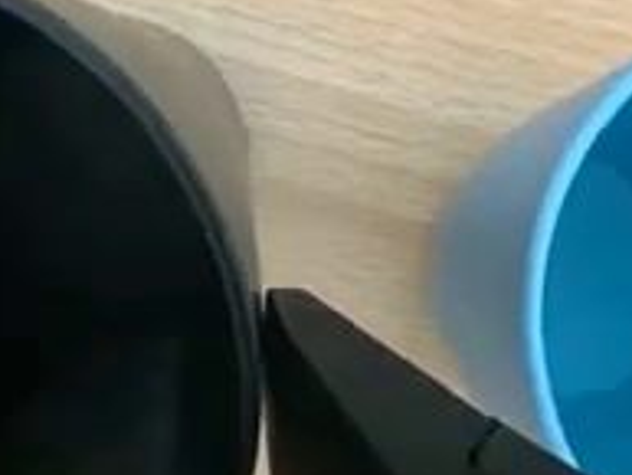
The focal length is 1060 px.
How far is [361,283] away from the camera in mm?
233

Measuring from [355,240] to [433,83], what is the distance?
0.124ft

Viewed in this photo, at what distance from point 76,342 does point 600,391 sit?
128 millimetres

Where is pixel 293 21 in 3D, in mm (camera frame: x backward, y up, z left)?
(-229, 47, 6)

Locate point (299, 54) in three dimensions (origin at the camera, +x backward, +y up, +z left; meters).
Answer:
(-0.230, 0.040, 0.004)

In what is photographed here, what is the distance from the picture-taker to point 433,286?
23.2cm

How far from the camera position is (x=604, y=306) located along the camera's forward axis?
240mm

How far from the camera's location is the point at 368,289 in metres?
0.234

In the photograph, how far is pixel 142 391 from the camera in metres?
0.081

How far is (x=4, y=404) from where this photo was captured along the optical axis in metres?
0.147

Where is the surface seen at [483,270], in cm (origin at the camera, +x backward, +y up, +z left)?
(-15.8, -0.4, -2.3)

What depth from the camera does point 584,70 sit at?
238mm

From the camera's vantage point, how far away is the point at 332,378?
86mm

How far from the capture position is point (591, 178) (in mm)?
238
